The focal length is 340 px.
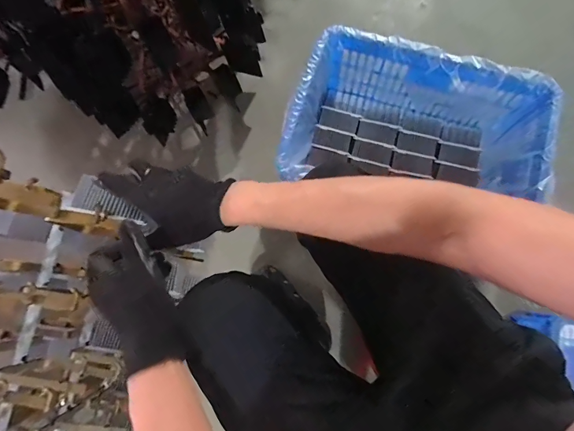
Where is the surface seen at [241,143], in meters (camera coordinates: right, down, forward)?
(-0.123, -0.204, 0.962)

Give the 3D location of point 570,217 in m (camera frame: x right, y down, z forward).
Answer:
(0.222, 0.001, 0.260)

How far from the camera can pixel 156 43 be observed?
2.478ft

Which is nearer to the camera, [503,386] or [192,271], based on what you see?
[503,386]

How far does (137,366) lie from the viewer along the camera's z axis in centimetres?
36.6

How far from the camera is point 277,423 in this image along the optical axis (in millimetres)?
374

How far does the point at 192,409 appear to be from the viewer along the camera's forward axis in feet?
1.080

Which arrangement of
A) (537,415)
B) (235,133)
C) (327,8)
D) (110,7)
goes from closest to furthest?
1. (537,415)
2. (110,7)
3. (235,133)
4. (327,8)

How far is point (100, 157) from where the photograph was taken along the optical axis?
0.942 meters

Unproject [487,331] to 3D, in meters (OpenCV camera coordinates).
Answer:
(0.234, 0.134, 0.395)

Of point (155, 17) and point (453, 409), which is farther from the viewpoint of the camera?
point (155, 17)

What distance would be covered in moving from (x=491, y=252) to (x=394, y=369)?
19.7 cm

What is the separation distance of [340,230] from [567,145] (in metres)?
0.906

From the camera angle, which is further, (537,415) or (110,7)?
(110,7)

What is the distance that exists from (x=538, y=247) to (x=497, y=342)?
0.179m

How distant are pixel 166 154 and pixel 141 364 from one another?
27.41 inches

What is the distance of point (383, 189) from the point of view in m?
0.335

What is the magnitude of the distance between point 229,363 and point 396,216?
0.788 ft

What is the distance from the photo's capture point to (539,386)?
359mm

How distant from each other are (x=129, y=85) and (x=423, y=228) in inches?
28.55

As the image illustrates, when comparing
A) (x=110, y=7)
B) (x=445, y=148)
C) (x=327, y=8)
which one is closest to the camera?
(x=110, y=7)

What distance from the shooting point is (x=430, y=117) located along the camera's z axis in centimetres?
85.7

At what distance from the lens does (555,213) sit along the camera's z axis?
26.7cm
